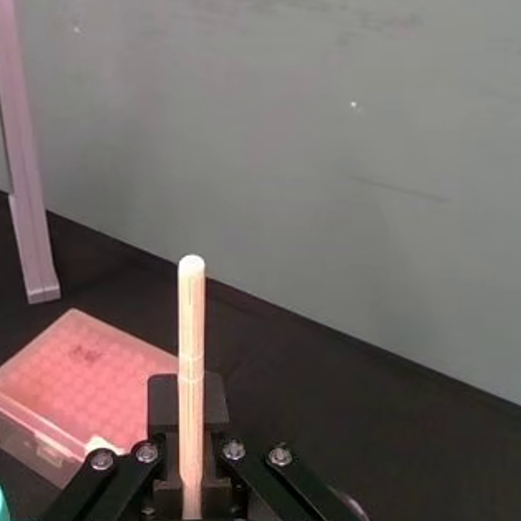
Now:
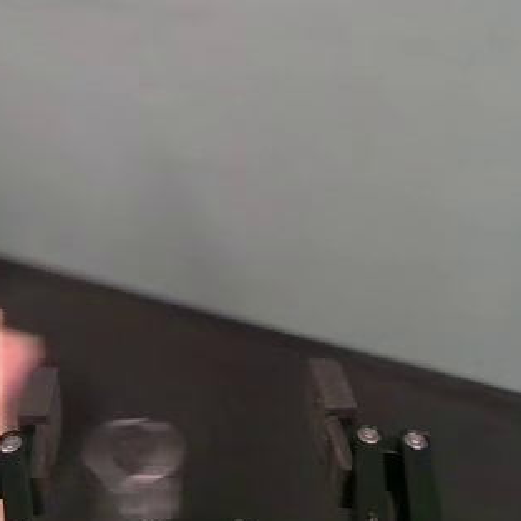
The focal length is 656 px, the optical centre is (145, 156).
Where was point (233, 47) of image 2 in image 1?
[443, 61]
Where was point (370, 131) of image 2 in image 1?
out of view
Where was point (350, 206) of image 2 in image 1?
out of view
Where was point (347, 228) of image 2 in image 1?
out of view
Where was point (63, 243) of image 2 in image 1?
[236, 247]
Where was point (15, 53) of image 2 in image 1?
[203, 54]
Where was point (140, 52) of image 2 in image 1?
[336, 60]
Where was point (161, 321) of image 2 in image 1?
[349, 364]
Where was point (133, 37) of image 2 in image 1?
[330, 44]
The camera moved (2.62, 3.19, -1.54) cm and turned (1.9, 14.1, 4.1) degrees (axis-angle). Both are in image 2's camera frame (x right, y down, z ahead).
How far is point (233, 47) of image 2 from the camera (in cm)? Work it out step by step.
Match in image 1: (443, 61)
Lens distortion: small
Without the rotation = (443, 61) rotated by (-1.9, -14.1, -4.1) degrees = (258, 75)
Shift in y = 75 - 47 = 28 px
Pixels from centre = 75 - 156 = -81 px
Depth = (focal length * move down - pixels from centre * move ahead) / shift = (656 * 3.19 - (-81) * (-1.54)) / 28 = (2092.64 - 124.74) / 28 = 1967.9 / 28 = 70.3 cm
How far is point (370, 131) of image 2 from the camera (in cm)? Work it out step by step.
Match in image 1: out of view, so can't triangulate
Estimated depth ~ 67.7 cm
